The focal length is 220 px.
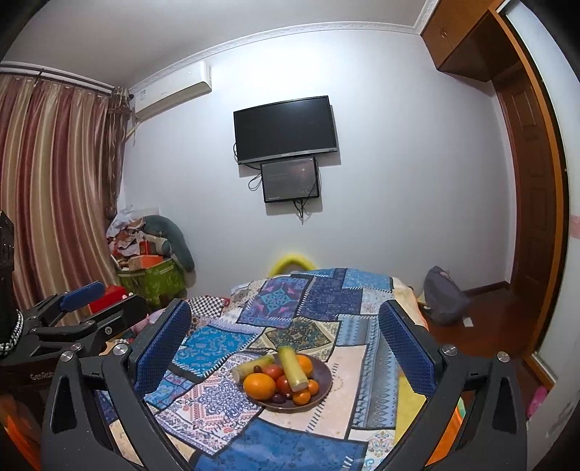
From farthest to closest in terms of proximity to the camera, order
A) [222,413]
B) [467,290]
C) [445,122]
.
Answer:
[467,290], [445,122], [222,413]

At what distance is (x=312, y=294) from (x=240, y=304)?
11.95 inches

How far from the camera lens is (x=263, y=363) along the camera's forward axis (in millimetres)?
455

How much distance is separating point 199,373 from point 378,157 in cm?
163.2

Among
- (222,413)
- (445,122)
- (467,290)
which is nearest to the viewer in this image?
(222,413)

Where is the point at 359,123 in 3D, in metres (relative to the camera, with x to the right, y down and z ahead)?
(0.560, -0.866, 1.425)

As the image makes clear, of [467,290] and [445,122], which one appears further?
[467,290]

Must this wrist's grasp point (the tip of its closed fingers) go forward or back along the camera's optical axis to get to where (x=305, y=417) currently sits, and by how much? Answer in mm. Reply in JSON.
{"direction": "forward", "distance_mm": 194}

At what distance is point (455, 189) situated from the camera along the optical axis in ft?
4.47

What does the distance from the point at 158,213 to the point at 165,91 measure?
3.798ft

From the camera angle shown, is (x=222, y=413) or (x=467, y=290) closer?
(x=222, y=413)

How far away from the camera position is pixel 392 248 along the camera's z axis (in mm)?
1558

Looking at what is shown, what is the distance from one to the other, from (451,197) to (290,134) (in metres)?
1.35

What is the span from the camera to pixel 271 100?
1.50 meters

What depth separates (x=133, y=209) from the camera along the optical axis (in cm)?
188.6

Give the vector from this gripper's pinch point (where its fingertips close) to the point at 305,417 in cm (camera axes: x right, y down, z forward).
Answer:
(4.1, 29.7, 19.3)

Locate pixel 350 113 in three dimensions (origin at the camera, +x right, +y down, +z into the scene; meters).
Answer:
(0.500, -0.942, 1.422)

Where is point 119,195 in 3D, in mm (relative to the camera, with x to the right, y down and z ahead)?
(-1700, -464, 1829)

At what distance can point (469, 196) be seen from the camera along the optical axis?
134.2 cm

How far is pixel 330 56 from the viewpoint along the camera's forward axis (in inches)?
52.57

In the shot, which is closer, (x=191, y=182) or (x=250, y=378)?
(x=250, y=378)

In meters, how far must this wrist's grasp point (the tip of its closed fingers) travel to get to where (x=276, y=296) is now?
0.73

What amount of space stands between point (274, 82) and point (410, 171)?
127.0cm

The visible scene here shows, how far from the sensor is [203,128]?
1.64 metres

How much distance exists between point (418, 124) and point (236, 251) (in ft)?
5.85

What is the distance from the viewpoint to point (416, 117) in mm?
1322

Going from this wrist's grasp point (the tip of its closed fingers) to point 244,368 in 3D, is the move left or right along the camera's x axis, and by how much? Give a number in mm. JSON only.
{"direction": "left", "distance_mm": 83}
